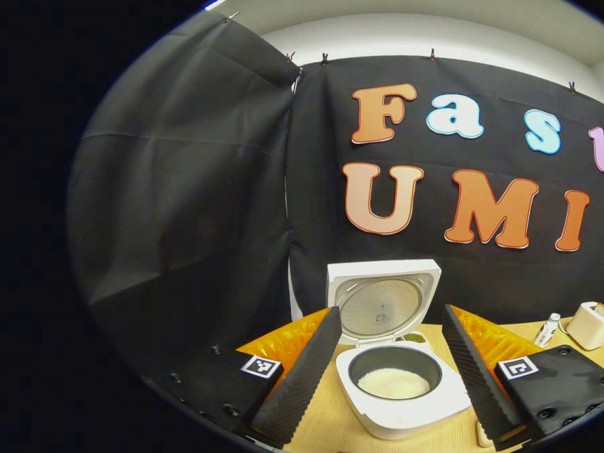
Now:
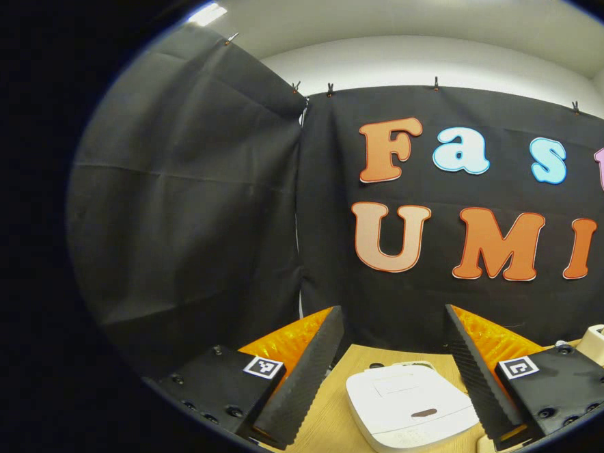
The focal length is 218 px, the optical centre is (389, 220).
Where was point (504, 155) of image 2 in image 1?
[499, 122]
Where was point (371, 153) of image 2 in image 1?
[364, 116]
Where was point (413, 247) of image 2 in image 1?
[405, 208]
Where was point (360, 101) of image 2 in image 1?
[354, 68]
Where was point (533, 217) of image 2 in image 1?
[527, 184]
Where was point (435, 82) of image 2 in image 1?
[431, 53]
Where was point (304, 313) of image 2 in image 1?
[293, 280]
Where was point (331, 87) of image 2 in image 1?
[326, 57]
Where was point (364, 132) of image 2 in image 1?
[357, 96]
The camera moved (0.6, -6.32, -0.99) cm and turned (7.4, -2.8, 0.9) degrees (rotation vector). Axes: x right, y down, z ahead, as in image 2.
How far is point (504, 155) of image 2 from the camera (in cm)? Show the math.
In image 1: (499, 122)
Lens distortion: too large to triangulate
Depth ≈ 78.4 cm
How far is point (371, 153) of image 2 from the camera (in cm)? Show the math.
In image 1: (364, 116)
Lens distortion: too large to triangulate
Depth ≈ 92.7 cm
